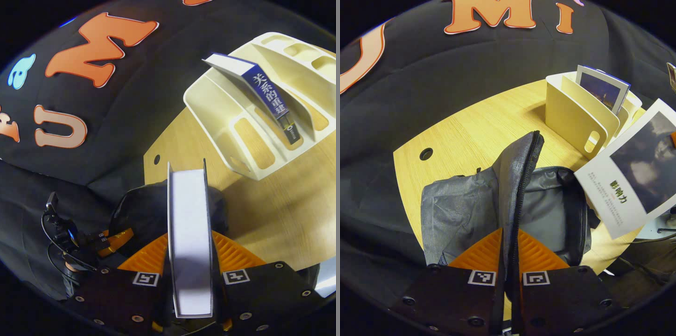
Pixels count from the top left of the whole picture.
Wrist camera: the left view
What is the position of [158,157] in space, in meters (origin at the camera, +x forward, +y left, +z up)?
(0.780, 0.051, 0.062)

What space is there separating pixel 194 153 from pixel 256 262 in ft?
1.60

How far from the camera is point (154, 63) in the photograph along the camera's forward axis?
0.42 meters

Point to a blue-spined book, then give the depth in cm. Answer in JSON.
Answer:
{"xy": [271, 98], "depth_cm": 14.7}

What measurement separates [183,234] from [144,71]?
1.916ft

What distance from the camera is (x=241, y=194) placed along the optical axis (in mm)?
333

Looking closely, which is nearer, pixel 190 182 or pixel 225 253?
pixel 225 253

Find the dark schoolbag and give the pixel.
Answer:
(140, 205)

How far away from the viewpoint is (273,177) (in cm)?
26.9

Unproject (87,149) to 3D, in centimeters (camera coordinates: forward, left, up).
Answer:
(75.0, 45.5, 12.1)

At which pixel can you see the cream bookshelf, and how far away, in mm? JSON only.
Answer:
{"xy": [254, 140], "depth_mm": 327}

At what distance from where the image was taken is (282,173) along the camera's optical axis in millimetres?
251

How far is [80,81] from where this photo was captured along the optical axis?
1.308 ft

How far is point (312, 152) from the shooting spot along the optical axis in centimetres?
19.3

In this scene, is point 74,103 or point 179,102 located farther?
point 179,102

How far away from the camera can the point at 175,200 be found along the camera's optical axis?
12.4 cm

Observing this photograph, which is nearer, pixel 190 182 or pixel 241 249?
pixel 241 249

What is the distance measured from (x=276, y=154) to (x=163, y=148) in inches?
21.87

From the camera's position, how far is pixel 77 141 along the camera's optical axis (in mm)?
672

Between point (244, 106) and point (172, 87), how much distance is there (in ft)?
1.09
